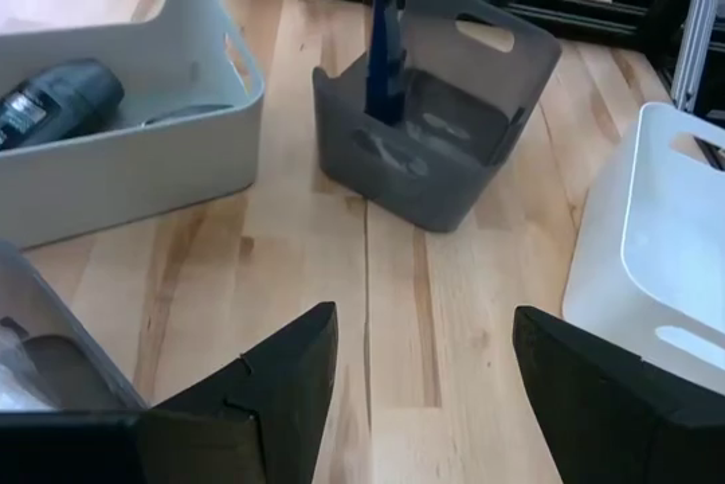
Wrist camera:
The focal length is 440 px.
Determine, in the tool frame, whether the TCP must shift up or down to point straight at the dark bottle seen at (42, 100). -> Up.
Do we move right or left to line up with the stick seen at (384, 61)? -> Left.
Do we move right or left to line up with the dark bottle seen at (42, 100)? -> Left.
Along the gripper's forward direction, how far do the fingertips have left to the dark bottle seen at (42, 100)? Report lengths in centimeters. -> 19.2 cm.
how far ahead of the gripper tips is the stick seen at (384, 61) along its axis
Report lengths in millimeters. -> 224 mm.
